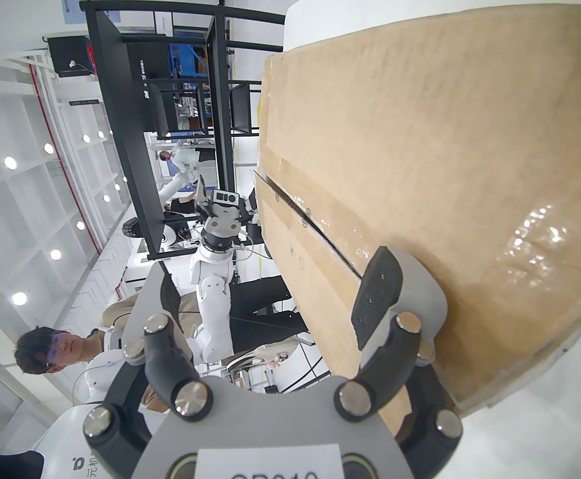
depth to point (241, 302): 98.1 cm
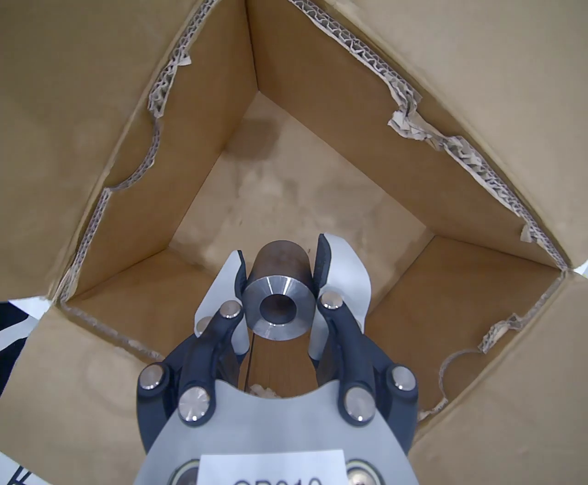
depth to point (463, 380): 17.8 cm
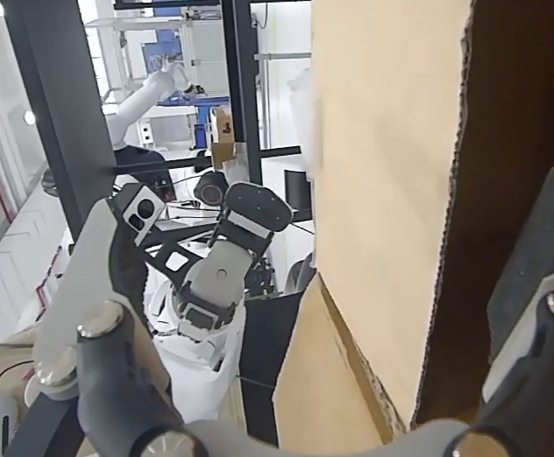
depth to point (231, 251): 38.7 cm
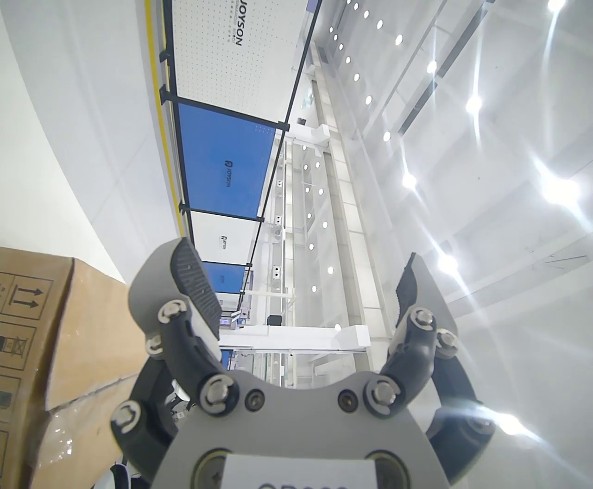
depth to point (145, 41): 147.2 cm
